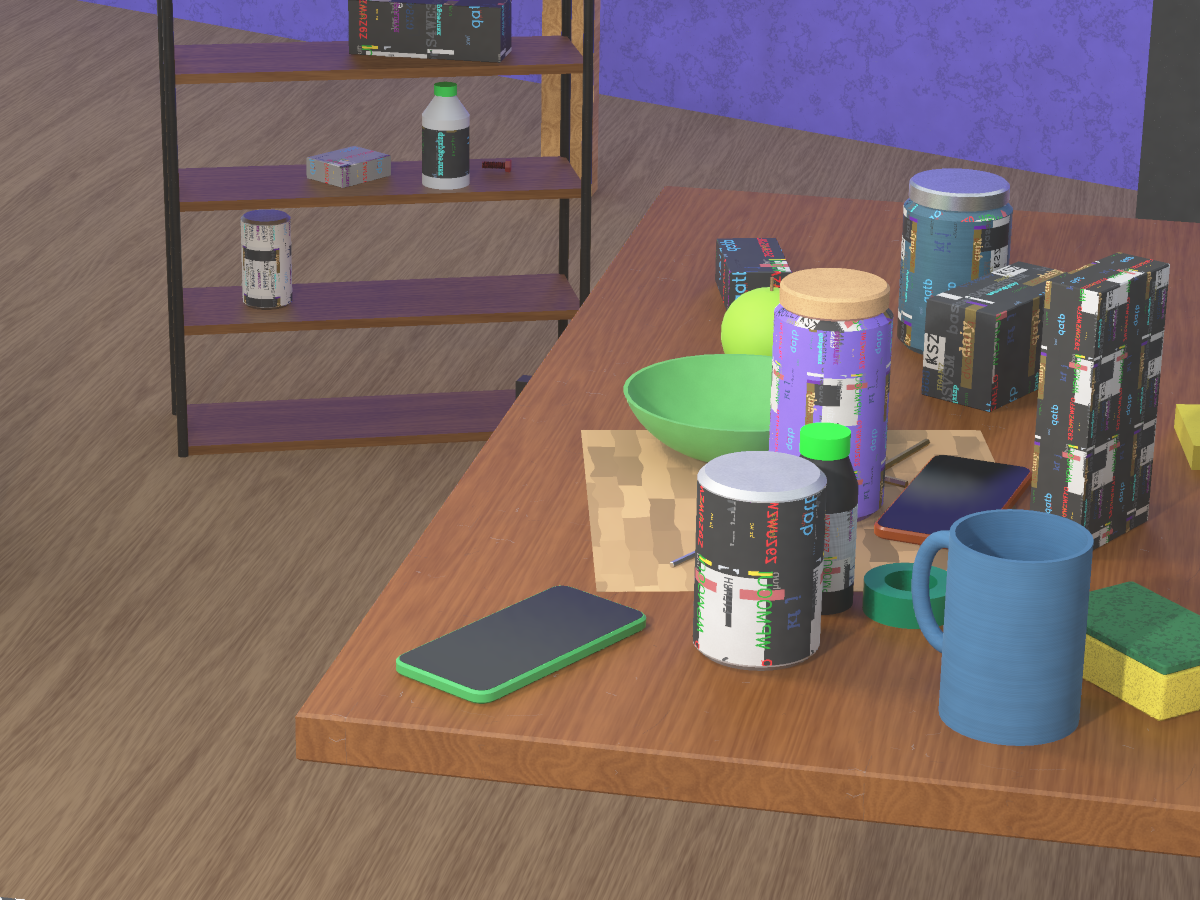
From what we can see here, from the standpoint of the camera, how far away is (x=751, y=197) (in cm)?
263.8

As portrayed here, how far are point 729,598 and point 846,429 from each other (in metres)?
0.142

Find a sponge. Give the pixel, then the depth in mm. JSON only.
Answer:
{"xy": [1143, 650], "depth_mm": 1648}

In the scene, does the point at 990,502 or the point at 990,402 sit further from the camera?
the point at 990,402

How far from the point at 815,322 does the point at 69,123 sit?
12.812ft

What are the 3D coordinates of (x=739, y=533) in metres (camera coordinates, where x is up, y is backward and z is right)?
(-0.047, -1.666, 0.079)

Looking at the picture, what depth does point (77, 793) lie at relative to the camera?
118.61 inches

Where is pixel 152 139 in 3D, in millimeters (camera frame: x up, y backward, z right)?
(572, -5459, -825)

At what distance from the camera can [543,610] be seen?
5.751 feet

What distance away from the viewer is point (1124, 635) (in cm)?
166.7

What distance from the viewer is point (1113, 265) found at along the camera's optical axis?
185.4 centimetres

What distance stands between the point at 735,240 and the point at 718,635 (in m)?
0.742

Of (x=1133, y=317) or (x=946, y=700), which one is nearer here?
(x=946, y=700)

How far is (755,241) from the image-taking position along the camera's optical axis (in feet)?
7.813

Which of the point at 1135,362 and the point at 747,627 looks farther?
the point at 1135,362

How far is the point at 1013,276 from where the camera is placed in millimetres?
2176

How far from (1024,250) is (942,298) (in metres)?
0.394

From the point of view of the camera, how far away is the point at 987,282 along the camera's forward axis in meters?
2.161
